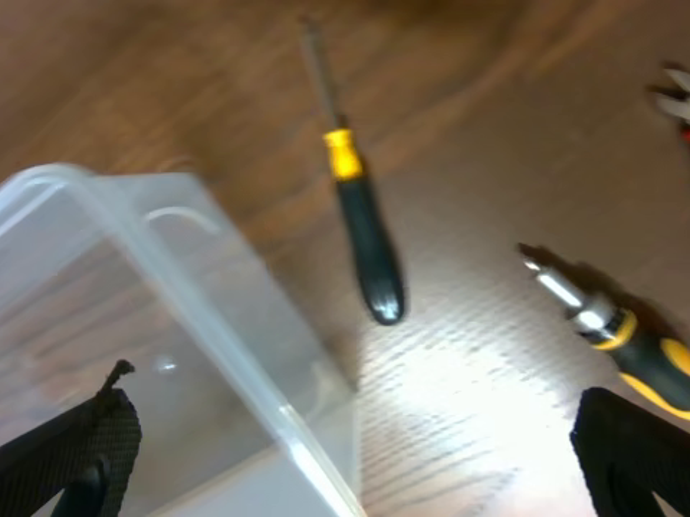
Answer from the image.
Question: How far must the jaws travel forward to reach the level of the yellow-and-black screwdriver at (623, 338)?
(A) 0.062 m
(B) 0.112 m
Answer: B

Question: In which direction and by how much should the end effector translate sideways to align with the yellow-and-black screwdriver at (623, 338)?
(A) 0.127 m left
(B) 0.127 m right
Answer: B

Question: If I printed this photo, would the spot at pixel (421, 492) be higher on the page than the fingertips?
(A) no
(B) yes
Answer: A

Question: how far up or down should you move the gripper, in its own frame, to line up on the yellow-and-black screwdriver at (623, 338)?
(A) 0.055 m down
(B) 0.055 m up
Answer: A

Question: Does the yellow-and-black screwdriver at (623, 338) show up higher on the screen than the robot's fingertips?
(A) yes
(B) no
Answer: A

